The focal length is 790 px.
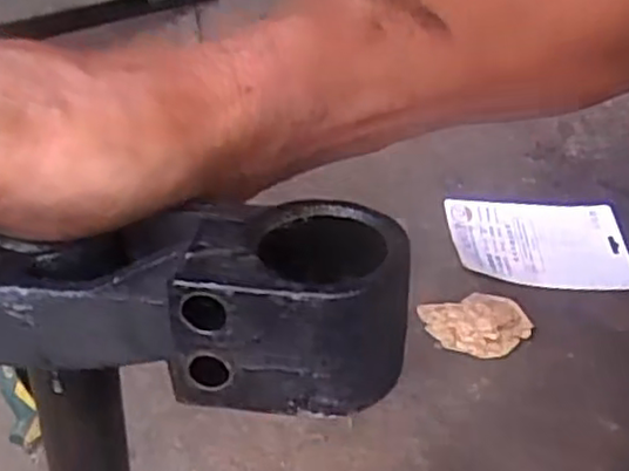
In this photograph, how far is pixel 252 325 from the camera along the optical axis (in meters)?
0.154

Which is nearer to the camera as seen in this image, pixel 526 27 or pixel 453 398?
pixel 526 27

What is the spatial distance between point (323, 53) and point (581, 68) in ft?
0.349

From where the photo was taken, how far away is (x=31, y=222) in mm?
187

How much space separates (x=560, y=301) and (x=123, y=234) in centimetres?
53.2

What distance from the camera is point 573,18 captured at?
0.269 m

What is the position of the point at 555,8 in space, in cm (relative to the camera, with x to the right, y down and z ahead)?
(8.3, -7.8, 26.8)

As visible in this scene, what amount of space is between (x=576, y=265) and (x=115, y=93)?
0.591 meters

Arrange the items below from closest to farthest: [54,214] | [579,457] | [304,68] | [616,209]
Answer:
[54,214] → [304,68] → [579,457] → [616,209]

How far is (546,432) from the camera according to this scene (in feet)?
1.885

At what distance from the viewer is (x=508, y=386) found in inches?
23.77

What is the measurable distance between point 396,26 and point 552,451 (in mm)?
416

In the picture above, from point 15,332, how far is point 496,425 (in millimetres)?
454

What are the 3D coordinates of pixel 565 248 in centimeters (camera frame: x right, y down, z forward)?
(23.1, 1.2, 72.2)

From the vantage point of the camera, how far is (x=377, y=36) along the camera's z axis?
0.235m

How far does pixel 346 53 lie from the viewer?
23.1 cm

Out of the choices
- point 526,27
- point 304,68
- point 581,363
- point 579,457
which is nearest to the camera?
point 304,68

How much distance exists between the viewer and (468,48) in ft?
0.820

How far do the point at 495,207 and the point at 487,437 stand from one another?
9.92 inches

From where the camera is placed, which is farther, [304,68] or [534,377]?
[534,377]

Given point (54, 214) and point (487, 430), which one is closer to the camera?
point (54, 214)

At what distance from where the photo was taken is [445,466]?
1.785 ft

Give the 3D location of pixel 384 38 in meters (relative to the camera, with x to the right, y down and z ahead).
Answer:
(0.021, -0.059, 0.236)
